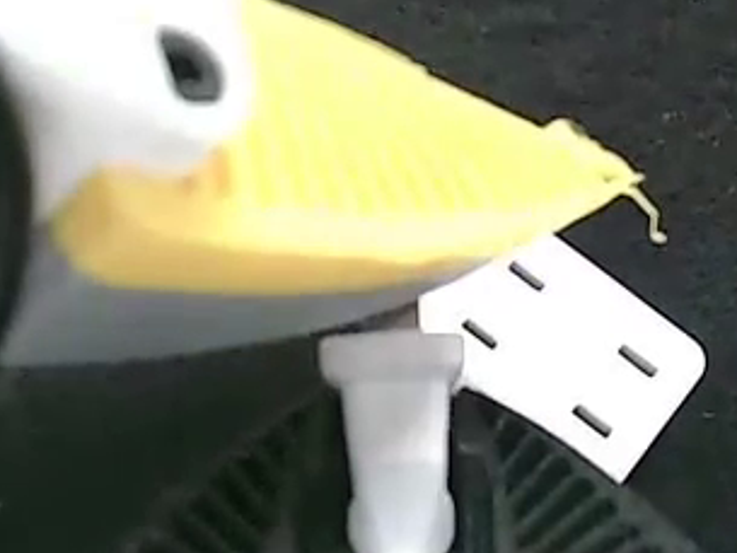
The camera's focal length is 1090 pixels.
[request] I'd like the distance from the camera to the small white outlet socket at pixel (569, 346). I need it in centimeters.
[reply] 17.0 cm
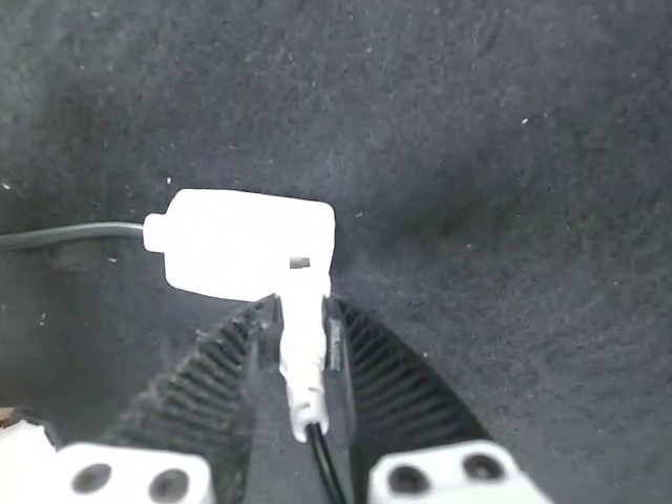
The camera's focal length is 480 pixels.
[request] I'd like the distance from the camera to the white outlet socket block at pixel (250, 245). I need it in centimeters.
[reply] 14.0 cm
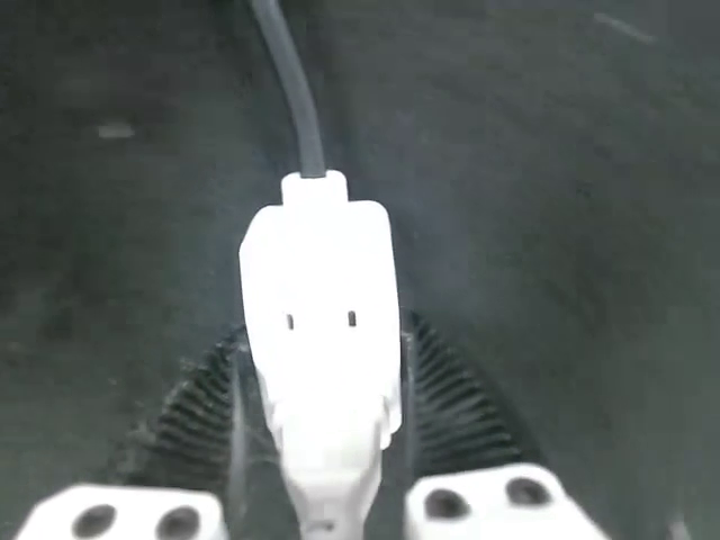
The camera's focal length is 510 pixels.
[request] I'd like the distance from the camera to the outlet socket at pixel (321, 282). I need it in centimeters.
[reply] 10.0 cm
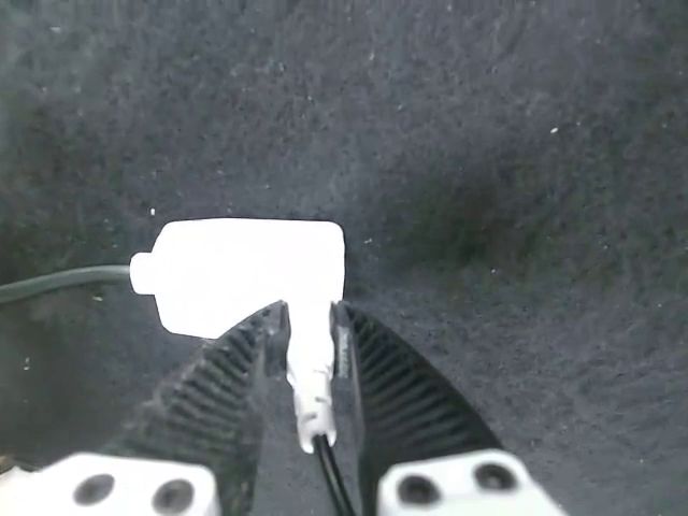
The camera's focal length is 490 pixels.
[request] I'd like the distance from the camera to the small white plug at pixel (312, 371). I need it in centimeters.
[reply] 11.7 cm
